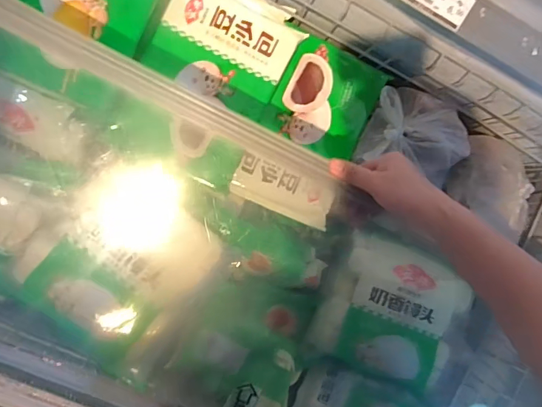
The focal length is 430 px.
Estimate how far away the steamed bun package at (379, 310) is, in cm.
78.1
